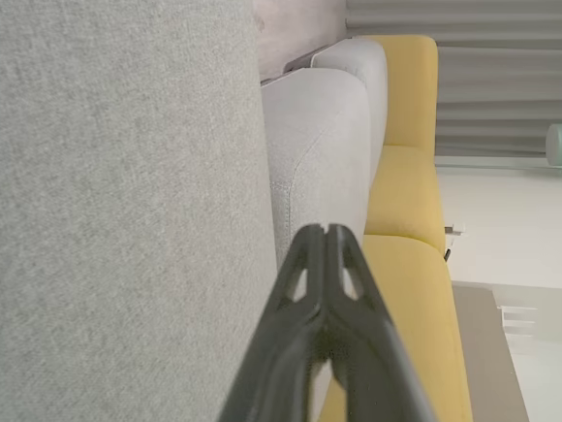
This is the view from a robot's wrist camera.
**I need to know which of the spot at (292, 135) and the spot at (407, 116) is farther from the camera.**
The spot at (407, 116)

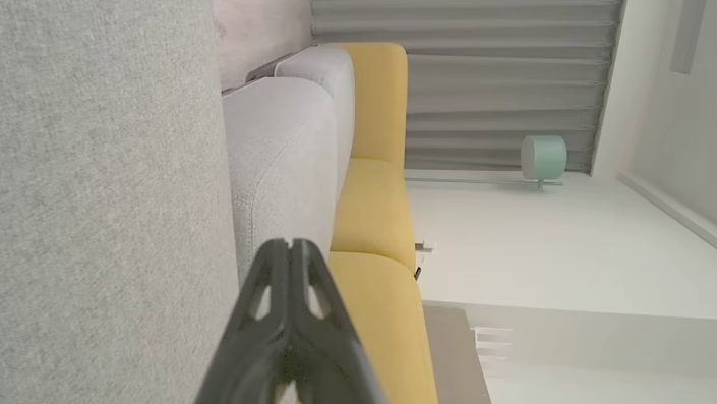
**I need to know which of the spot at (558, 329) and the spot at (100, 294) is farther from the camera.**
The spot at (558, 329)

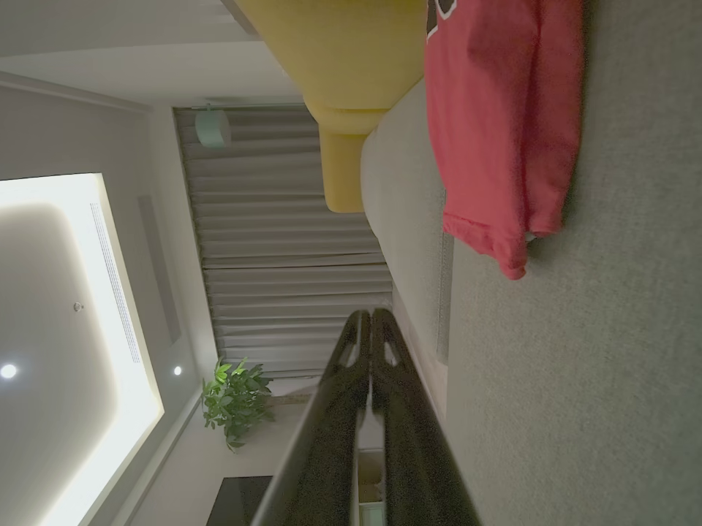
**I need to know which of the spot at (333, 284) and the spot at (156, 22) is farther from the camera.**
The spot at (333, 284)

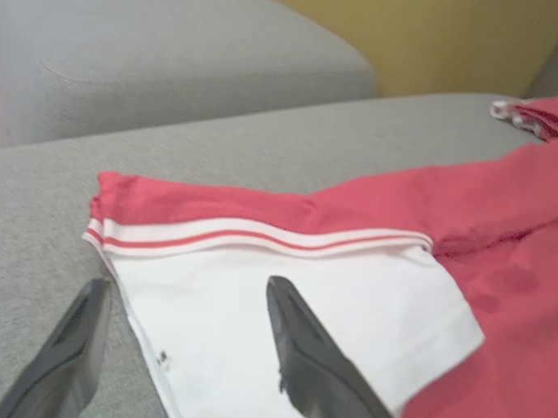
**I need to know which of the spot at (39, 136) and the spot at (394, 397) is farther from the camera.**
The spot at (39, 136)

